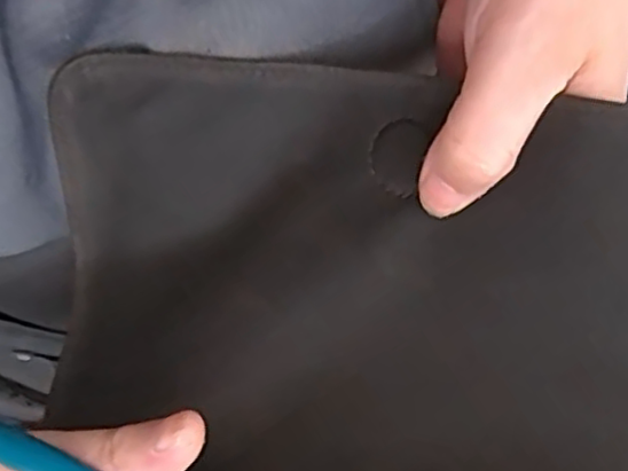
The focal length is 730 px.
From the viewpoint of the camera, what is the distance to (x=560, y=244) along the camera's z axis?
0.194 m

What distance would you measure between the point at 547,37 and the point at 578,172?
0.115 ft

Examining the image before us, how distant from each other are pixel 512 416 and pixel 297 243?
0.086 meters

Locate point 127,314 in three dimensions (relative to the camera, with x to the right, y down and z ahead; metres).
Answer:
(-0.061, 0.028, 0.256)

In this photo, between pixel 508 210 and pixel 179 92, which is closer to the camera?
pixel 508 210

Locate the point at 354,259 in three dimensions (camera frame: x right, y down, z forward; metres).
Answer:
(0.013, 0.008, 0.224)

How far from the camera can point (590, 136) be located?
187 mm

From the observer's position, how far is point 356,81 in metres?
0.220

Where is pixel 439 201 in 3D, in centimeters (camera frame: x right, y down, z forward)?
(3.6, -0.9, 20.6)

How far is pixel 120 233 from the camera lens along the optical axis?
256 millimetres

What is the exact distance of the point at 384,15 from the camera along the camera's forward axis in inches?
9.26

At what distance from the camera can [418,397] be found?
20.7 centimetres

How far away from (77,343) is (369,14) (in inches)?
5.84

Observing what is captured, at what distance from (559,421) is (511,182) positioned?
0.222ft

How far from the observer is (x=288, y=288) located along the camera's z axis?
0.760 ft

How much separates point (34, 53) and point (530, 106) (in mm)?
145

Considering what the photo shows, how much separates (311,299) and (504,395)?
68mm

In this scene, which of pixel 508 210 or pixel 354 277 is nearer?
pixel 508 210

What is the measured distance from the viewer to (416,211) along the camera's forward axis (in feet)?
0.710

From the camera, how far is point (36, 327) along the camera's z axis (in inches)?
13.92
